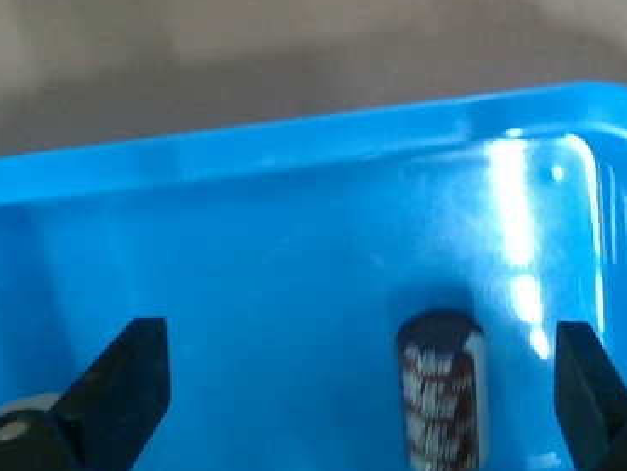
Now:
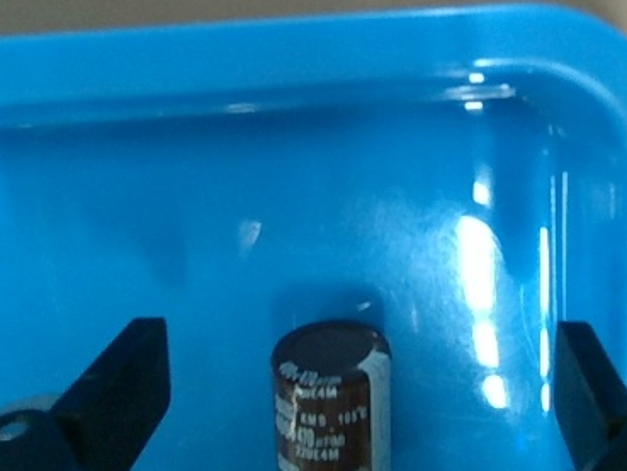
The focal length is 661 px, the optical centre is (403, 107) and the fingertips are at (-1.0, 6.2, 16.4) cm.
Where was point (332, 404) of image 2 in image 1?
[448, 376]
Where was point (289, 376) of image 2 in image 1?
[414, 356]
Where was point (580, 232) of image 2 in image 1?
[624, 233]
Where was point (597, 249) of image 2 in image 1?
out of view
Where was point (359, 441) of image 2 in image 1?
[467, 401]
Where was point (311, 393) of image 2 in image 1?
[432, 368]
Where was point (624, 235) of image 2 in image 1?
out of view
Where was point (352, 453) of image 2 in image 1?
[463, 410]
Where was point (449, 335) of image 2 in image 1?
[525, 316]
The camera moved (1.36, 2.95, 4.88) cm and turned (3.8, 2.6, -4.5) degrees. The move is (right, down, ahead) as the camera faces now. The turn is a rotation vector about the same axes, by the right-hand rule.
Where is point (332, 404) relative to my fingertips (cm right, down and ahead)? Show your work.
Same point in image 1: (448, 376)
Lens distortion: small
Without the rotation = (448, 376) rotated by (-3.8, -2.6, 4.5) degrees = (395, 430)
Shift in x = 395 - 332 = 63 px
Pixels from centre = 395 - 403 = -8 px
Depth = (focal length * move right - pixels from centre * move ahead) / shift = (661 * 1.36 - (-8) * 4.88) / 63 = (898.96 - (-39.04)) / 63 = 938 / 63 = 14.9 cm
Right of the camera = (x - centre x) * depth / focal length = (332 - 403) * 14.9 / 661 = -1.6 cm
Down from the camera = (y - centre y) * depth / focal length = (404 - 107) * 14.9 / 661 = 6.7 cm
Offset = (right, down, depth) - fingertips = (-1.6, 6.7, 14.9) - (-1.0, 6.2, 16.4) = (-0.6, 0.5, -1.5) cm
Would closing now pinch that exact spot? yes
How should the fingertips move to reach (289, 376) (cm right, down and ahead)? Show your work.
Same point in image 1: (414, 356)
Lens distortion: small
Without the rotation = (414, 356) rotated by (-3.8, -2.6, 4.5) degrees = (362, 407)
Shift in x = 362 - 289 = 73 px
Pixels from centre = 362 - 403 = -41 px
Depth = (focal length * move right - pixels from centre * move ahead) / shift = (661 * 1.36 - (-41) * 4.88) / 73 = (898.96 - (-200.08)) / 73 = 1099.04 / 73 = 15.1 cm
Right of the camera = (x - centre x) * depth / focal length = (289 - 403) * 15.1 / 661 = -2.6 cm
Down from the camera = (y - centre y) * depth / focal length = (376 - 107) * 15.1 / 661 = 6.1 cm
Offset = (right, down, depth) - fingertips = (-2.6, 6.1, 15.1) - (-1.0, 6.2, 16.4) = (-1.6, -0.1, -1.3) cm
Would closing now pinch that exact spot? yes
